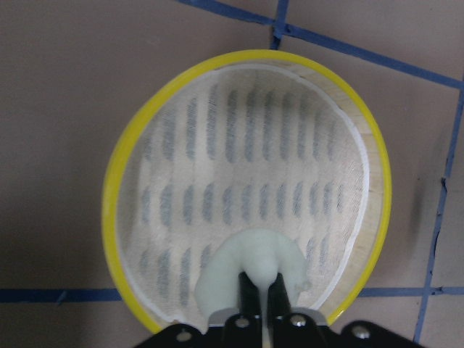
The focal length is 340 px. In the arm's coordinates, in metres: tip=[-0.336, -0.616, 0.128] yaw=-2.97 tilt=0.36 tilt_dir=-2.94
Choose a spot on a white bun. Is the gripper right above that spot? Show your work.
White bun: at (224, 272)
Where the gripper would land: (215, 251)
Error right in the image: about -0.010 m, ignoring height (the point only appears right of the landing spot because of the viewpoint)
Error up in the image: about 0.004 m
Image right, in the arm's axes = (cos(yaw), sin(yaw)) = (cos(-2.97), sin(-2.97)) = (-0.985, -0.171)
Image up, in the arm's axes = (-sin(yaw), cos(yaw)) = (0.171, -0.985)
Move = error right * image right + error up * image up = -0.010 * (-0.985, -0.171) + 0.004 * (0.171, -0.985) = (0.011, -0.002) m
New position = tip + move = (-0.336, -0.616) + (0.011, -0.002) = (-0.325, -0.618) m
Distance to move = sqrt(0.011^2 + (-0.002)^2) = 0.011 m
Lined up (within 0.02 m)? 0.011 < 0.02, so yes
